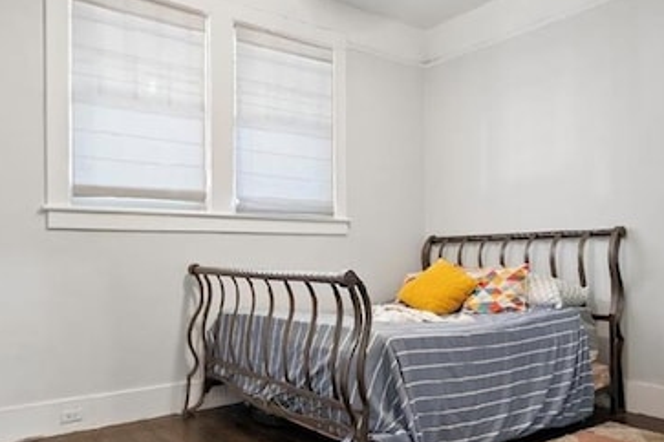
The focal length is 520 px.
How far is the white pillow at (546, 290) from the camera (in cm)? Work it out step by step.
Endpoints: (526, 290), (561, 290)
Physical size ≈ 19.4 cm
Size in the image = 561 − 526 = 35 px
Distance = focal length × physical size ÷ size in the image = 520 × 19.4 ÷ 35 = 288.2 cm
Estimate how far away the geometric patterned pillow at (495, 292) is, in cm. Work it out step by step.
Endpoints: (462, 308), (526, 303)
Physical size ≈ 36.4 cm
Size in the image = √((526 − 462)² + (308 − 303)²) = 64 px
Distance = focal length × physical size ÷ size in the image = 520 × 36.4 ÷ 64 = 295.8 cm
